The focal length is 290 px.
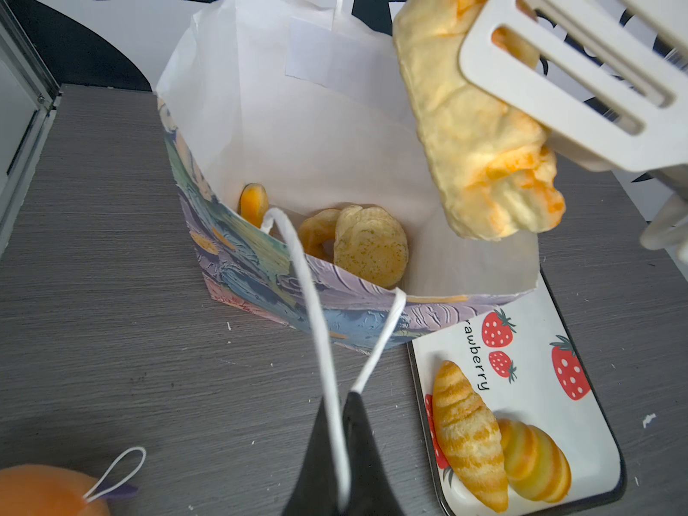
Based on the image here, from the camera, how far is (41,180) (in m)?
0.368

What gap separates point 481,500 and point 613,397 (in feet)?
0.896

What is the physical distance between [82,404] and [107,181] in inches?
10.46

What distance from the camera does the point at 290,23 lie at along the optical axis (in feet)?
0.677

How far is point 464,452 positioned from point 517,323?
0.694 ft

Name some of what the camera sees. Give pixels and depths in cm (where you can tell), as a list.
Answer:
- round bun [371,250]: 32.1 cm
- doughnut [317,232]
- flower-print paper bag [228,255]
- plaited pastry [483,147]: 11.3 cm

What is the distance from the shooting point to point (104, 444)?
277 millimetres

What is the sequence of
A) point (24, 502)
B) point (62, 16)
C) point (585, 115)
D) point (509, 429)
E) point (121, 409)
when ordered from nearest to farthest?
point (585, 115) → point (24, 502) → point (121, 409) → point (509, 429) → point (62, 16)

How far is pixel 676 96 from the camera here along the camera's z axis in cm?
9.5

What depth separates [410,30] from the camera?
0.112 metres

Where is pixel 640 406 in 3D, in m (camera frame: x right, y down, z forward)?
(0.431, 0.203, 0.438)

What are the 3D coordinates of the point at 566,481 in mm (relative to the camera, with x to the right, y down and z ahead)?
(244, 230, 332)

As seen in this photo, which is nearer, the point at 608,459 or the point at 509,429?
the point at 509,429

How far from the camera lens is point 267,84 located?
0.240m

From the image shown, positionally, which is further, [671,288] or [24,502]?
[671,288]

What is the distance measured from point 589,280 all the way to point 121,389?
71.1 centimetres

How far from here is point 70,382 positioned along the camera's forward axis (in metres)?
0.290

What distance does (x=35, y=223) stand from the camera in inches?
13.52
